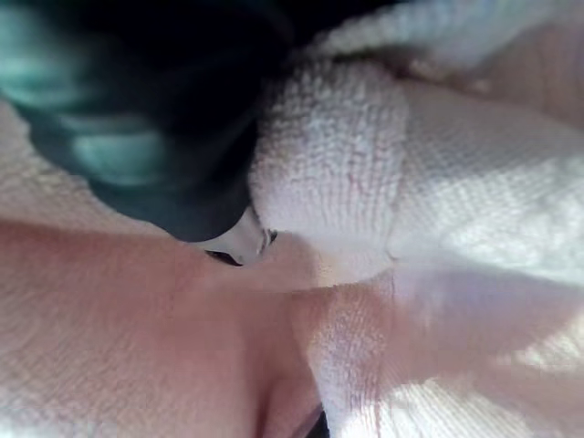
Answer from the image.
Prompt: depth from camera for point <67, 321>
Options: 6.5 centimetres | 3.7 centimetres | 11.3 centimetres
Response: 6.5 centimetres

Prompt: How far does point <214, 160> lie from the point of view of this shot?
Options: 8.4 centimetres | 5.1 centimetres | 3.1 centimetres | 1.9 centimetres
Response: 5.1 centimetres

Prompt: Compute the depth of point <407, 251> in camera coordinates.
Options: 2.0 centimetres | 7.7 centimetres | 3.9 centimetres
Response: 7.7 centimetres

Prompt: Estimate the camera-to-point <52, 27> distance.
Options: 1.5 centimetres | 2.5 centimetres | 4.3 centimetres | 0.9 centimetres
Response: 2.5 centimetres

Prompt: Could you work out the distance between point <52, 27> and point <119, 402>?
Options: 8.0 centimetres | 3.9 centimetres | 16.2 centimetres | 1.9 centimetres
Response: 8.0 centimetres

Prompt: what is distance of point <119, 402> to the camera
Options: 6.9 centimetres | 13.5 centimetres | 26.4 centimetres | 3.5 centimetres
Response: 6.9 centimetres

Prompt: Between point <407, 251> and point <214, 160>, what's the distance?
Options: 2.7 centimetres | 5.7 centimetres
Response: 5.7 centimetres

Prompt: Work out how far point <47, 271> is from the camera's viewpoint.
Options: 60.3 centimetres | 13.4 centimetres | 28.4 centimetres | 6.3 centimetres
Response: 6.3 centimetres

